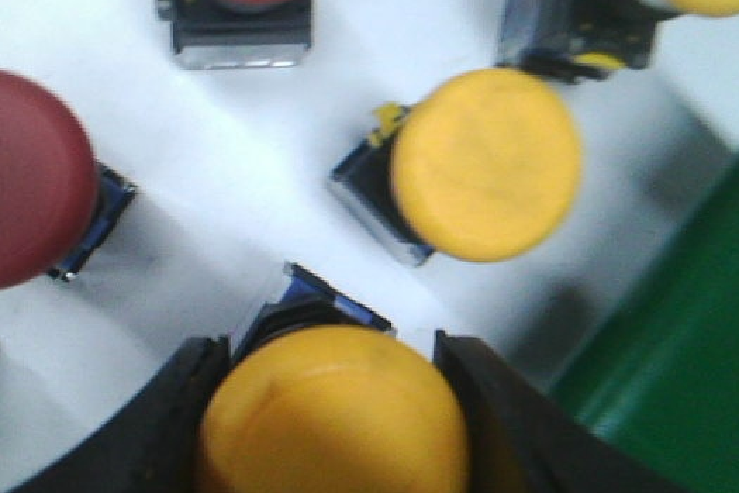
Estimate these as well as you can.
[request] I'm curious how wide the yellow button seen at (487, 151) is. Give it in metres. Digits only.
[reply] 0.038
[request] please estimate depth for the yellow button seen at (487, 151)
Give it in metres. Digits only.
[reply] 0.133
